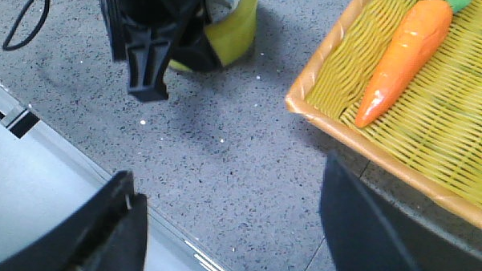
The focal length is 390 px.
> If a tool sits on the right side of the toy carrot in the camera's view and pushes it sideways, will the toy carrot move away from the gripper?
no
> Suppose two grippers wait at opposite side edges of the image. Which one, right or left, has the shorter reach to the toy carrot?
right
